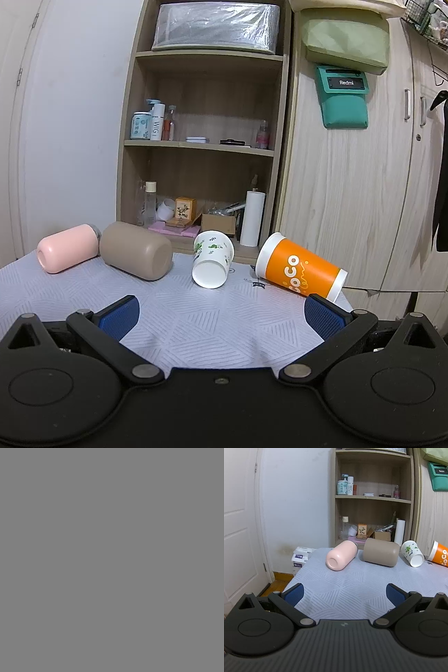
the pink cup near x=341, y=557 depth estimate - 13.3 inches.
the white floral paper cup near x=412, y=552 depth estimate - 14.2 inches.
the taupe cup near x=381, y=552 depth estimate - 14.1 inches.
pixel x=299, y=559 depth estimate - 37.9 inches.
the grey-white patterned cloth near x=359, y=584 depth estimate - 11.9 inches.
